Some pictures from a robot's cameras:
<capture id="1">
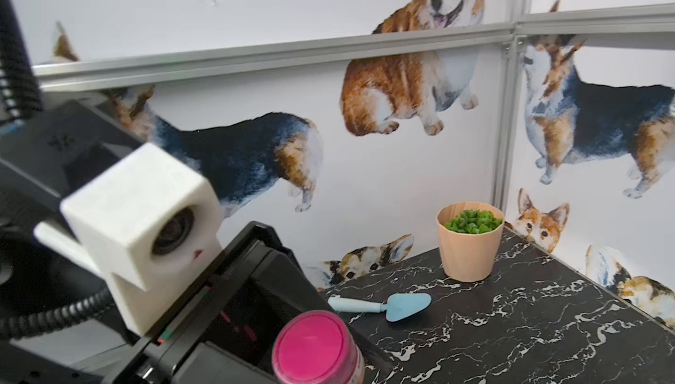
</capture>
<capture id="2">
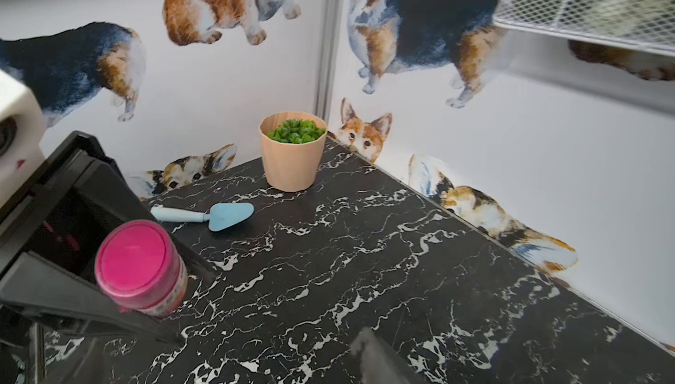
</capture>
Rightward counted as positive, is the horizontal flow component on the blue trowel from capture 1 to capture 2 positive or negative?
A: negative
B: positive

A

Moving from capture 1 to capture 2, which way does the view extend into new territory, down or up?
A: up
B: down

B

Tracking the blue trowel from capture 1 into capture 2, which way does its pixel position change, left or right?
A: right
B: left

B

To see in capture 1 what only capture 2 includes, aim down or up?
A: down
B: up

A

